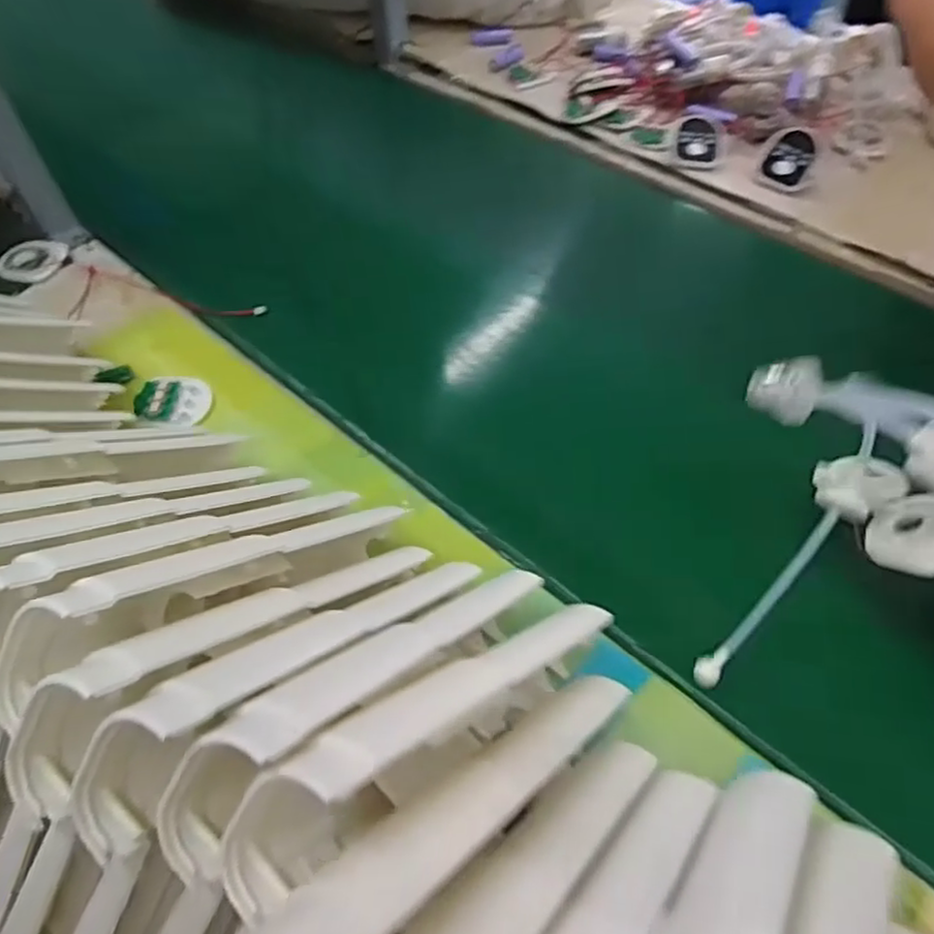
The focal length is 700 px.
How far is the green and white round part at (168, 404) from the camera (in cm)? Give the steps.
Edge pixels: (134, 395), (213, 404)
Real size ≈ 6.0 cm
Size in the image = √((213 - 134)² + (404 - 395)²) = 80 px
Distance = focal length × real size / size in the image = 700 × 6.0 / 80 = 52.5 cm
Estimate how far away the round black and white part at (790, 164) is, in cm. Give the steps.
Edge pixels: (801, 127), (778, 189)
Real size ≈ 6.3 cm
Size in the image = √((801 - 778)² + (189 - 127)²) = 66 px
Distance = focal length × real size / size in the image = 700 × 6.3 / 66 = 66.8 cm
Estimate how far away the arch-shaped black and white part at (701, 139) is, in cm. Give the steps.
Edge pixels: (698, 114), (698, 169)
Real size ≈ 5.5 cm
Size in the image = 169 - 114 = 55 px
Distance = focal length × real size / size in the image = 700 × 5.5 / 55 = 70.0 cm
